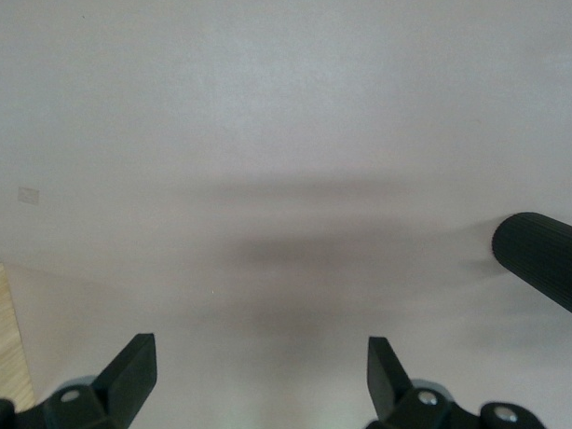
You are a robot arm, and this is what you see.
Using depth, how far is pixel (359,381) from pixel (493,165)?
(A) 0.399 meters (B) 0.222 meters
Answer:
A
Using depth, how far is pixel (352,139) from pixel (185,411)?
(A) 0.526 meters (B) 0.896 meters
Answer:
A
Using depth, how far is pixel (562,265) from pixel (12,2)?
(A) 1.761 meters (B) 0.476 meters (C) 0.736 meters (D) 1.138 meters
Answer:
C
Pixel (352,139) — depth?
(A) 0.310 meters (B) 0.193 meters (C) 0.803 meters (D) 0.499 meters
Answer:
D
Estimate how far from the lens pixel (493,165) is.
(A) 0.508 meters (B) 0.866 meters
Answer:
A
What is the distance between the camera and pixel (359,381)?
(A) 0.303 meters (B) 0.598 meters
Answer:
B
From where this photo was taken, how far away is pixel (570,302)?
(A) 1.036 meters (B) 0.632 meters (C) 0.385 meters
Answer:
C
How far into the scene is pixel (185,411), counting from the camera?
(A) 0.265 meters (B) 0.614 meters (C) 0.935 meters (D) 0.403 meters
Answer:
B
